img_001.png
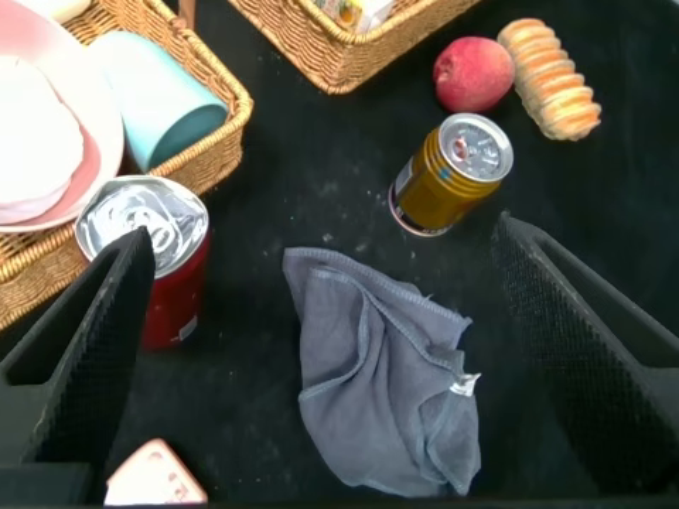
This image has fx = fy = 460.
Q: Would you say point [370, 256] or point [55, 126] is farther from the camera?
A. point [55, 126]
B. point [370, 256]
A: B
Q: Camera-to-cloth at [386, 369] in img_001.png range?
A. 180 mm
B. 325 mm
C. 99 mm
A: B
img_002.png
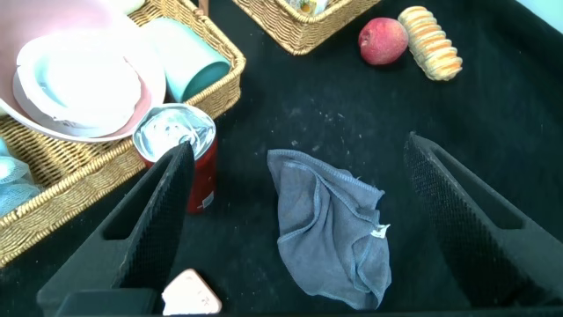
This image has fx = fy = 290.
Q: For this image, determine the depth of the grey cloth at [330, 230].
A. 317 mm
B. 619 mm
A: A
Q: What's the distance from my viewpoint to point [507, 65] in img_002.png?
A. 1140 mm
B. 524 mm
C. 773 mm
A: B
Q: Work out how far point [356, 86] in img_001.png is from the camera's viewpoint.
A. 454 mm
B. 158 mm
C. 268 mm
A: A
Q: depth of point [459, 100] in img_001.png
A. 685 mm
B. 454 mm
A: B
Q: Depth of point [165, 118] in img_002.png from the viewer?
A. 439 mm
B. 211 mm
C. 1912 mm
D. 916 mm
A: B
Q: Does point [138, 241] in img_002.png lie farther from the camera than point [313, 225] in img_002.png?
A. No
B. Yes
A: A
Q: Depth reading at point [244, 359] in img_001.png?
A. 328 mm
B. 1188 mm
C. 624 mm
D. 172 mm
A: A
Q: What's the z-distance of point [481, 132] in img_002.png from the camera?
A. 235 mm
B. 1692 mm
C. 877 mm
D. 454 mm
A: D
